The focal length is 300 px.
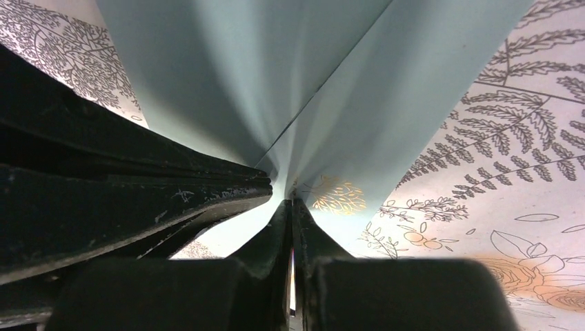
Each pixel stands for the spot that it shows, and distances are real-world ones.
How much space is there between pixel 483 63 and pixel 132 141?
0.305 ft

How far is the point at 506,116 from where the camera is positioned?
0.08 meters

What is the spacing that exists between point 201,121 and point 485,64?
0.325ft

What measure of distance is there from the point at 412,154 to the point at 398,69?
0.03m

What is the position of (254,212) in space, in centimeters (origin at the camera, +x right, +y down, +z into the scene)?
(-2.4, 2.5, 17.3)

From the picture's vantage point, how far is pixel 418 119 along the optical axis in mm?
90

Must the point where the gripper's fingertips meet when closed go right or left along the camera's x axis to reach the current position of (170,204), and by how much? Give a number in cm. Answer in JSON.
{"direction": "left", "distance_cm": 3.4}

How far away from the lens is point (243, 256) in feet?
0.26

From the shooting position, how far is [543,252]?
0.12 metres

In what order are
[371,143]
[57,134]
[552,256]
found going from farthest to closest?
[552,256] → [371,143] → [57,134]

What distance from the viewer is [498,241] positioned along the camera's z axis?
4.98 inches

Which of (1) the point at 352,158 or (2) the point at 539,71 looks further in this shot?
(1) the point at 352,158

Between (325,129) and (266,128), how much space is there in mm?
23

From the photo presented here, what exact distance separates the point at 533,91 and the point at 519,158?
0.03m

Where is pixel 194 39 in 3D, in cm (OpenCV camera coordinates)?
(-3.1, -4.0, 9.2)

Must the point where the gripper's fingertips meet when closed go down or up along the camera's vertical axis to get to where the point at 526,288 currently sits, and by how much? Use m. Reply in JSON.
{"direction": "down", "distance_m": 0.043}

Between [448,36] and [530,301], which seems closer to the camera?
[448,36]

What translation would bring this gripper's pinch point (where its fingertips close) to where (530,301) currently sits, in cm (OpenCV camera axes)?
(12.9, 5.4, 1.1)

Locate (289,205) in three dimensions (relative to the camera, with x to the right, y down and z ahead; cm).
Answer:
(-0.3, 1.6, 13.3)

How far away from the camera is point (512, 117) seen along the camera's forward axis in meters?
0.08

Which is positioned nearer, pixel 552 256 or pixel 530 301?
pixel 552 256

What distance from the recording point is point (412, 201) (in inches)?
4.84

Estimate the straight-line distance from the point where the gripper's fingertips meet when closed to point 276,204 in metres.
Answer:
0.01

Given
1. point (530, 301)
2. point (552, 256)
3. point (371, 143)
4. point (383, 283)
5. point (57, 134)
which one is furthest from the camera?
point (530, 301)

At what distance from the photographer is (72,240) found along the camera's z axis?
5.7 cm

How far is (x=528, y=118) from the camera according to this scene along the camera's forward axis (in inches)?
3.16
